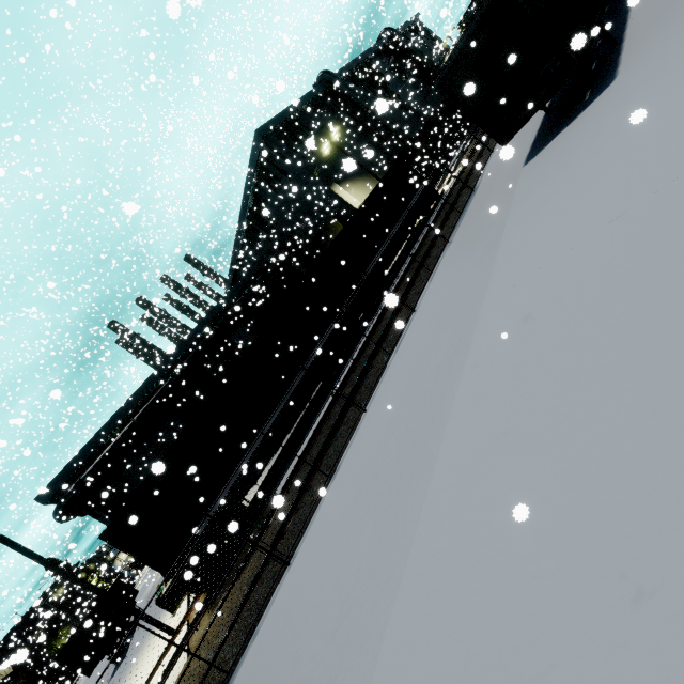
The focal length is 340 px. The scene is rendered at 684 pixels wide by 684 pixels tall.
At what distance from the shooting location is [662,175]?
4.52 metres

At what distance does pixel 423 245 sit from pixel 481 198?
3.85m

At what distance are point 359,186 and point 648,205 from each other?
31728 millimetres

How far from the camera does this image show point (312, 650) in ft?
17.2

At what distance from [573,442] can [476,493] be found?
4.02ft

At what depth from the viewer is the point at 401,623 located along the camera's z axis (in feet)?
12.0

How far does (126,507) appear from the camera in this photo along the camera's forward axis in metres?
11.2

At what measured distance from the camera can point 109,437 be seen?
2647 cm

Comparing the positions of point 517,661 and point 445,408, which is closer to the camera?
point 517,661

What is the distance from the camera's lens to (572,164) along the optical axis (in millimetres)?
7406

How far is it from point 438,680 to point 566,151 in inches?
401

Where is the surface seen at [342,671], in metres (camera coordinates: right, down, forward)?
(0.01, 4.41, 4.58)

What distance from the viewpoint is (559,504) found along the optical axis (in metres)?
2.96

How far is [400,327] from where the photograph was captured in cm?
555

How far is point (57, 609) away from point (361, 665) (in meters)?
79.5

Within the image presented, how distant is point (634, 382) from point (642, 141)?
4807mm

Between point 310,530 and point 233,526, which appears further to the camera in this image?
point 310,530

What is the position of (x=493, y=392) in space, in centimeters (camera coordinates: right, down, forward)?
(211, 71, 477)

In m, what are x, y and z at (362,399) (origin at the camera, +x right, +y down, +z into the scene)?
(0.64, 1.75, 10.45)

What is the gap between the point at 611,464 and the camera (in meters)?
2.79

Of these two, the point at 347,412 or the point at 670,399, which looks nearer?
the point at 670,399

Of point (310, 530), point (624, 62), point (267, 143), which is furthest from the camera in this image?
point (267, 143)

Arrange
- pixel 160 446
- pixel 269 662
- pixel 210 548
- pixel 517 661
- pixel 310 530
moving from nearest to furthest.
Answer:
1. pixel 517 661
2. pixel 210 548
3. pixel 269 662
4. pixel 310 530
5. pixel 160 446
